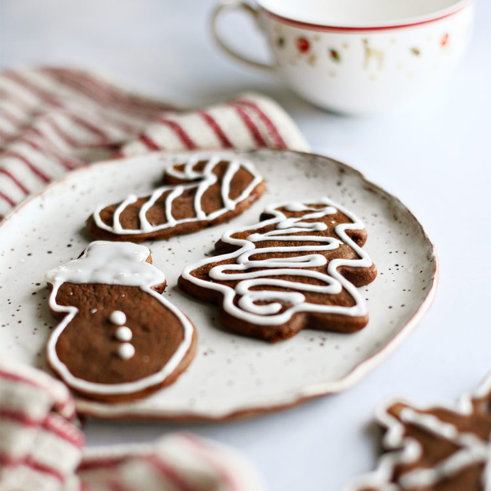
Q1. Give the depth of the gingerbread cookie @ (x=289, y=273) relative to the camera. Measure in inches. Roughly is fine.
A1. 14 inches.

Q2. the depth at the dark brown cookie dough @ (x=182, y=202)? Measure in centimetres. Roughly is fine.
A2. 41 centimetres.

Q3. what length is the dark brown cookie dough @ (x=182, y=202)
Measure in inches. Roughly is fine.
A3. 3 inches.

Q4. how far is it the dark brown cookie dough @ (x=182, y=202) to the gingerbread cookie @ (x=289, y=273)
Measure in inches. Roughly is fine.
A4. 3 inches.

